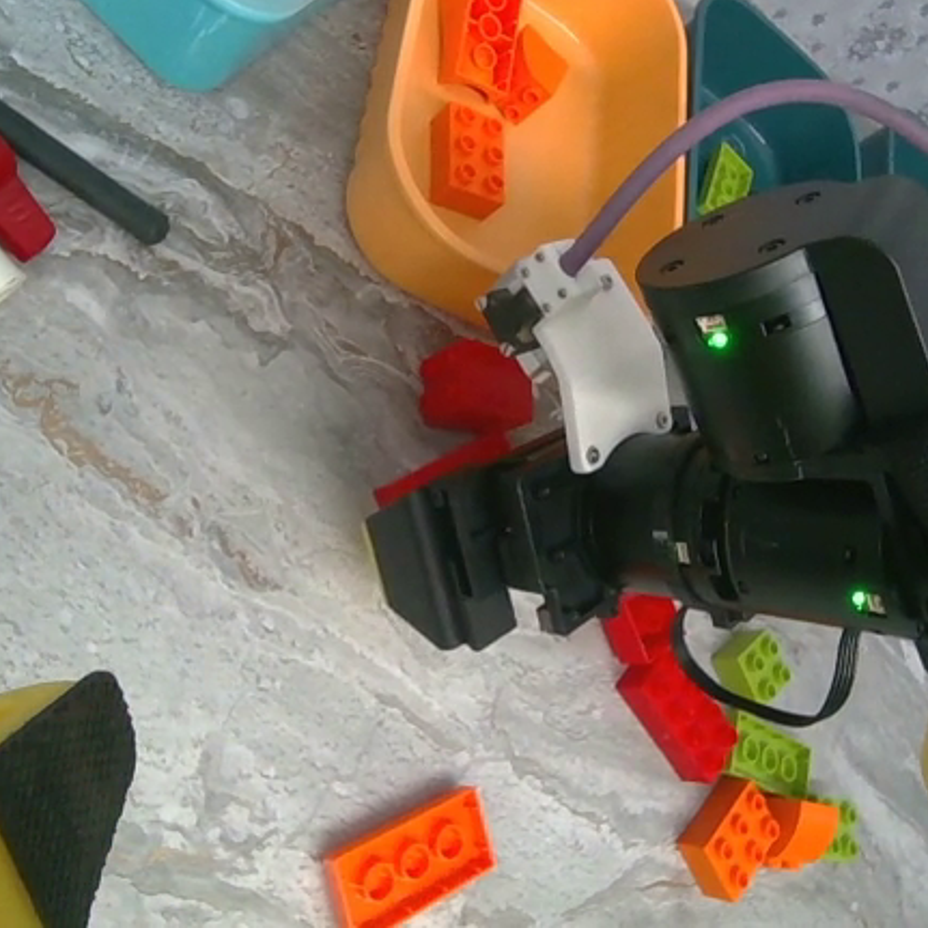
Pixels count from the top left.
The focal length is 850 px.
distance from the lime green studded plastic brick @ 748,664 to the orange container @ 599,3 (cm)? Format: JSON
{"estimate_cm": 38.1}
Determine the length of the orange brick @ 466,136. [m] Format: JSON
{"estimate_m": 0.053}
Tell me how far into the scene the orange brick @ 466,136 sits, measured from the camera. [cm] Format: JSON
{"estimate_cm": 40.8}
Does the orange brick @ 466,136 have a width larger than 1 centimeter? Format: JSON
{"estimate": true}
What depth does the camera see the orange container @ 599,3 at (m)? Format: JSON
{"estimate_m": 0.491}
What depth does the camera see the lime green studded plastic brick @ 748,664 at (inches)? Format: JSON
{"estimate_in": 17.4}
